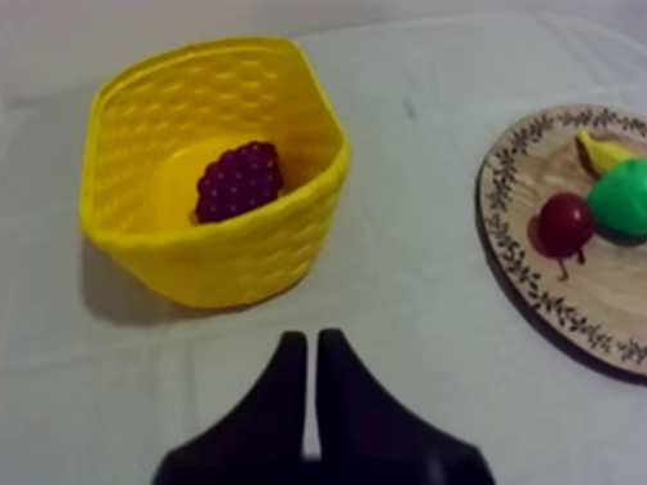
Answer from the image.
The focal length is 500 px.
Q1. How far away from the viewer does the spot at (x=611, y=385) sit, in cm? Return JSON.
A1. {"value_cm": 32}

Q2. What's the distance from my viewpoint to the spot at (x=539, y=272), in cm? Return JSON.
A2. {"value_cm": 38}

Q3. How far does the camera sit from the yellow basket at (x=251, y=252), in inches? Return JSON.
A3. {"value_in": 13}

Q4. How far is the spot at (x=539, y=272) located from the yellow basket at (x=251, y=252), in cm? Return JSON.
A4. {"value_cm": 23}

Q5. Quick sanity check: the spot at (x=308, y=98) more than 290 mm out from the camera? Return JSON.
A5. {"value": true}

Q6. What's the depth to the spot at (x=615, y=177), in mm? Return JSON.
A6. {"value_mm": 386}

